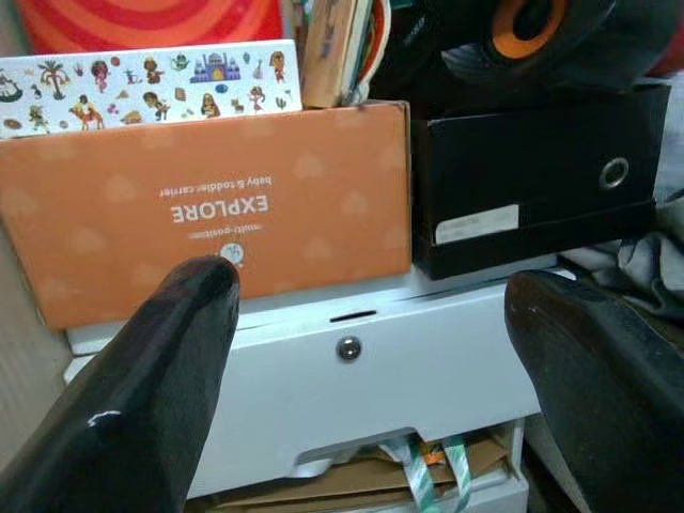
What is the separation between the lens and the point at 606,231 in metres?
0.348

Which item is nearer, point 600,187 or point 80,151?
point 80,151

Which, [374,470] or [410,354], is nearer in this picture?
[410,354]

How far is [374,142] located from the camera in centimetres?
29.9

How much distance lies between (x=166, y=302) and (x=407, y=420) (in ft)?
1.183

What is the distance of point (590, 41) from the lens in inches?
10.11

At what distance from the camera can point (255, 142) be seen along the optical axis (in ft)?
0.923

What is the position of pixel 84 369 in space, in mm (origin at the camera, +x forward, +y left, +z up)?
(61, 37, -16)

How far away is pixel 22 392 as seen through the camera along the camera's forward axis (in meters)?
0.263

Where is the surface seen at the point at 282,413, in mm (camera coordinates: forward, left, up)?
(356, 52, -129)

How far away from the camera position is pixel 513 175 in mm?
312

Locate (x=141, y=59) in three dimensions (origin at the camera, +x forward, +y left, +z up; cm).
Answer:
(27.8, 13.2, 12.8)

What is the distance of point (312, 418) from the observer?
36.6 centimetres

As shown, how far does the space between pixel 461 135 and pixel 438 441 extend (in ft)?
1.091

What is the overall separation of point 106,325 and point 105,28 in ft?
0.712

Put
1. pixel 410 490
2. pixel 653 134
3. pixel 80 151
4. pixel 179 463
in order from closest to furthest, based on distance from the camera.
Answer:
pixel 179 463 → pixel 80 151 → pixel 653 134 → pixel 410 490

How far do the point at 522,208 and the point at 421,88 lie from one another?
121 millimetres

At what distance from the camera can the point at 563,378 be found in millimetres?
78

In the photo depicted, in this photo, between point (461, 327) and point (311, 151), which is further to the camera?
point (461, 327)

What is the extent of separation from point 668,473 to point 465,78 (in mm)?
298

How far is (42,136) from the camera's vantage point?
0.256m

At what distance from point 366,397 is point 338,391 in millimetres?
27

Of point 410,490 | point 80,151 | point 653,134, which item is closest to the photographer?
point 80,151
